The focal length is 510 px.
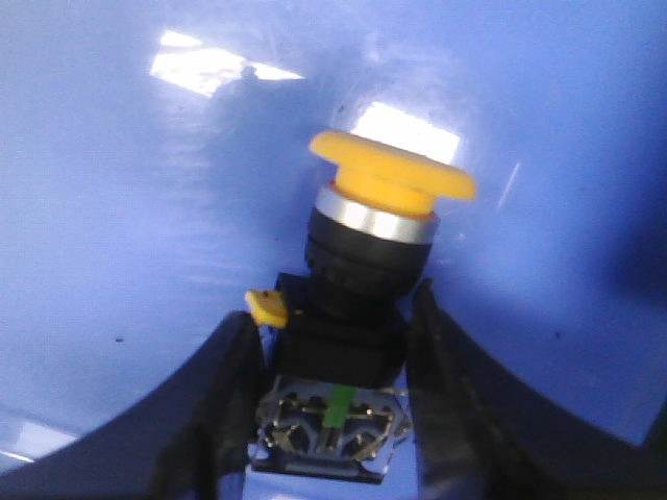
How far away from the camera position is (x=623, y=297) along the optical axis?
144 millimetres

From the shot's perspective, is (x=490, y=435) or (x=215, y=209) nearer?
(x=490, y=435)

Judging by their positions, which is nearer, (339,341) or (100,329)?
(339,341)

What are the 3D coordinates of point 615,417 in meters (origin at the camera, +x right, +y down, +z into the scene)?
(0.083, 0.056, 0.152)

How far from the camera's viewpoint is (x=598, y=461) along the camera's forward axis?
0.064 metres

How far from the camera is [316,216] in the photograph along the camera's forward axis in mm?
117

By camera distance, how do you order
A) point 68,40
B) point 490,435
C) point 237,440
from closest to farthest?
point 490,435, point 237,440, point 68,40

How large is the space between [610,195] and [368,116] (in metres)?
0.068

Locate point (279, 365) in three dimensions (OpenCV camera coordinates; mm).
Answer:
(-12, 31, 115)

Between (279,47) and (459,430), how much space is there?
0.316ft

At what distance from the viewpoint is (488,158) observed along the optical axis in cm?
13.5

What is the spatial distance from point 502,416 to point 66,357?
0.121m

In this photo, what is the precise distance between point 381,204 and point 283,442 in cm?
6.2

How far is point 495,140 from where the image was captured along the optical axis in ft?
0.441

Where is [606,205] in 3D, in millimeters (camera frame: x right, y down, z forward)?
(73, -6, 138)

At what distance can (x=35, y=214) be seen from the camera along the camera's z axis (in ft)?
0.443

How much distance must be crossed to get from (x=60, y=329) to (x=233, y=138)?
2.81 inches

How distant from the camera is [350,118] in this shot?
0.132 m

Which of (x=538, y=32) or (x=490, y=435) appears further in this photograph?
(x=538, y=32)

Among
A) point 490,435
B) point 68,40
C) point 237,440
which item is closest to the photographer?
point 490,435

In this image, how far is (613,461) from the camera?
6.4 cm

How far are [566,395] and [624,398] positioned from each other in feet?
0.058

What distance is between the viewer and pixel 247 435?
0.365 feet
